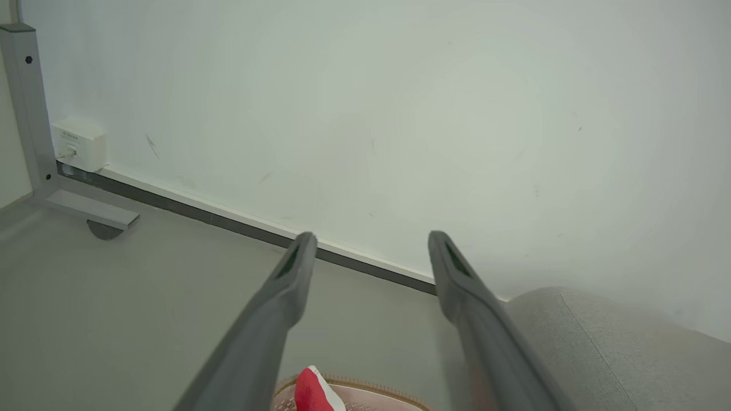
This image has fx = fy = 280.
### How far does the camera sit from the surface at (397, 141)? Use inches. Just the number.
25.1

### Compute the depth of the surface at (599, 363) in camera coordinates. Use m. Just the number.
0.438

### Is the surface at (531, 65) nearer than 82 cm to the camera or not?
Yes.

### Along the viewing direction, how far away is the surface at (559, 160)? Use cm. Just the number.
65.7

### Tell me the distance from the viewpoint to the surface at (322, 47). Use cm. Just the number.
53.4

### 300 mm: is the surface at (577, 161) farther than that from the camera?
Yes.

